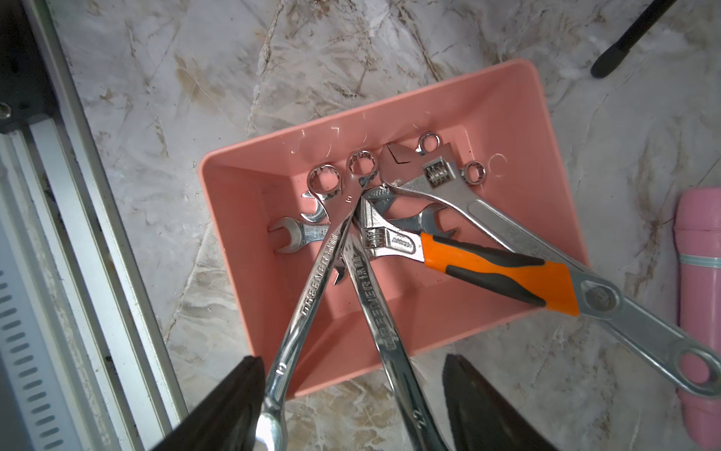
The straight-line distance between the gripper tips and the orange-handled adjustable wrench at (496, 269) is 12.7 cm.
